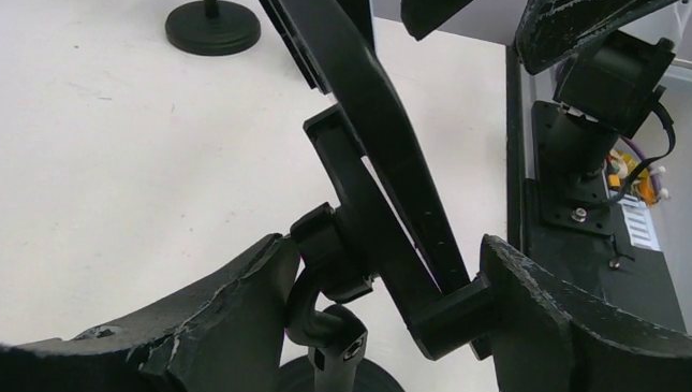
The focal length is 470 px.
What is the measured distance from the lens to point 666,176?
18.96 inches

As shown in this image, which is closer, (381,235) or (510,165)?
(381,235)

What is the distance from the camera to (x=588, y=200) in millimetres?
432

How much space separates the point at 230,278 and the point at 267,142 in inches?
14.47

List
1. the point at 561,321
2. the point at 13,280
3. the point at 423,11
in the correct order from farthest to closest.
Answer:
the point at 13,280
the point at 423,11
the point at 561,321

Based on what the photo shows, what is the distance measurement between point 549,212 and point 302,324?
352 millimetres

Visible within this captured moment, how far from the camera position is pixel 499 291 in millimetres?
118

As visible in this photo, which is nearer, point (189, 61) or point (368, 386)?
point (368, 386)

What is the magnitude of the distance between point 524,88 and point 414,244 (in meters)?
0.53

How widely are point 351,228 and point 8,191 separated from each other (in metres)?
0.40

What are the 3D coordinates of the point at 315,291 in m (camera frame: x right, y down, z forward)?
(-0.008, 0.027, 0.133)

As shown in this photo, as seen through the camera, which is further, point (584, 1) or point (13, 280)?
point (13, 280)

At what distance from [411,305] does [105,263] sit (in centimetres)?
31.6

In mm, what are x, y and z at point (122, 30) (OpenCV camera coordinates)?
(-264, -196, 573)

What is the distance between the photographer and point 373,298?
1.171 feet

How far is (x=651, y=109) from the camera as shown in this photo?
14.65 inches

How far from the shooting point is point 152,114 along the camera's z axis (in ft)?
1.57

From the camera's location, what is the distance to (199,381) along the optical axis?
0.08 metres

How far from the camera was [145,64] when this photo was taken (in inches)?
20.92

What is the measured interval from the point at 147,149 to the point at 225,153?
70 millimetres

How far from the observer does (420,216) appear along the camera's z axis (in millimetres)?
104

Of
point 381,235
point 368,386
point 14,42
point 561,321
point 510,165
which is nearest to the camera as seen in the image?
point 561,321

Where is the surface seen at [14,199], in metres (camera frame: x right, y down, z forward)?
(-0.265, 0.003, 0.396)
